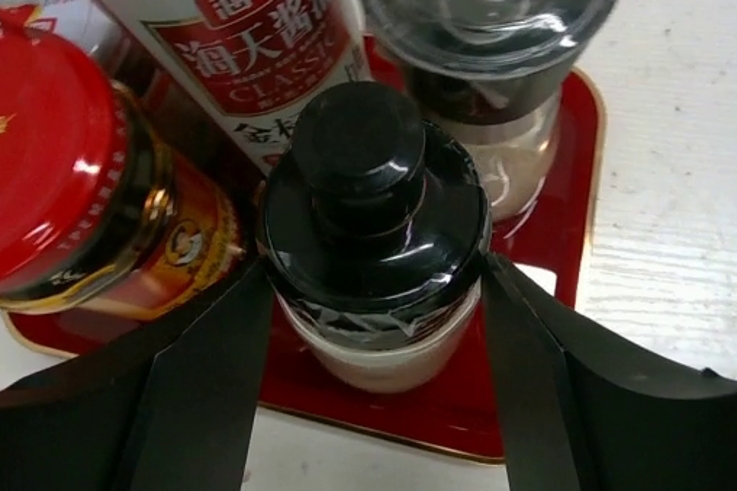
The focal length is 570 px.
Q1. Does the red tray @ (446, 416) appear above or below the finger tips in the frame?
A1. below

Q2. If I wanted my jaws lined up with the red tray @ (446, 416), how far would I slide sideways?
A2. right by 2.5 cm

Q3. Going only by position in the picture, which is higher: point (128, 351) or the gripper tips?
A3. the gripper tips

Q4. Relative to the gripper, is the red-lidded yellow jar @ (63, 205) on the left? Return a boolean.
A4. true

